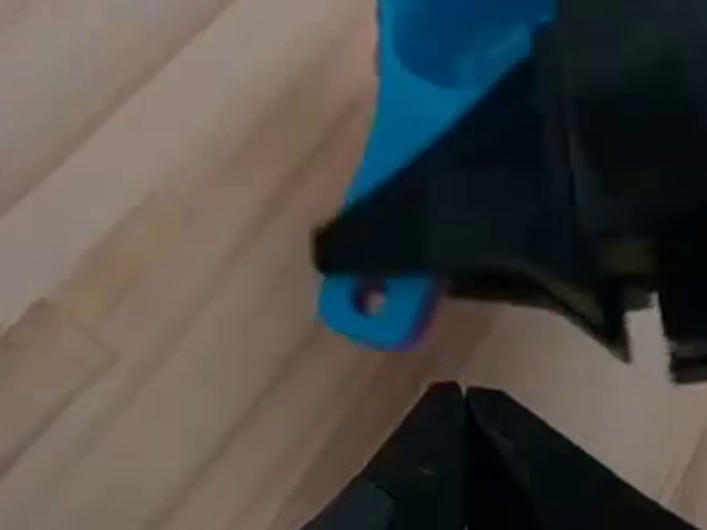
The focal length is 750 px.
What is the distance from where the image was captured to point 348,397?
244 millimetres

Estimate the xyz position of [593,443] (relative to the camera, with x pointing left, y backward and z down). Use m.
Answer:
(-0.093, -0.282, 0.070)

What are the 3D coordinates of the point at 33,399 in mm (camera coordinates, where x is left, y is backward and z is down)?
(86, -205, 37)

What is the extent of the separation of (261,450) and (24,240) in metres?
0.091

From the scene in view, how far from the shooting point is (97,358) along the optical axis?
21.5cm

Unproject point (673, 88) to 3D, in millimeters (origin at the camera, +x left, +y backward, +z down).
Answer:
(-37, -85, -20)

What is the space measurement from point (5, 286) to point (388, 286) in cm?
10.5

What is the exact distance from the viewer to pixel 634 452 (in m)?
0.290

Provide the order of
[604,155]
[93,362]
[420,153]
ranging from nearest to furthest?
[604,155], [420,153], [93,362]

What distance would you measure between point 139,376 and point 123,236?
0.042 metres

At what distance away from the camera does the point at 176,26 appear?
0.251 meters

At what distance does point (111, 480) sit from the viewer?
20.8 centimetres

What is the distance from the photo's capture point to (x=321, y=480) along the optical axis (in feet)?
0.764

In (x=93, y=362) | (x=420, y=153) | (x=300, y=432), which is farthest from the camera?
(x=300, y=432)

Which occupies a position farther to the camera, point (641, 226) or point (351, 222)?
point (351, 222)

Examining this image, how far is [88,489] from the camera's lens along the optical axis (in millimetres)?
205

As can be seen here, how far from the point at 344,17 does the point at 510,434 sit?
22.7 cm

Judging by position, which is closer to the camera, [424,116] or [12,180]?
[424,116]

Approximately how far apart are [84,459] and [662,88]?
0.179 metres

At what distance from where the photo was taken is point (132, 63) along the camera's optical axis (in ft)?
0.792

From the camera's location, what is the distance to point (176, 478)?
8.46 inches

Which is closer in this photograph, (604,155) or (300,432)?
(604,155)

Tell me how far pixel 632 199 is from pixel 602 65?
2.1 centimetres
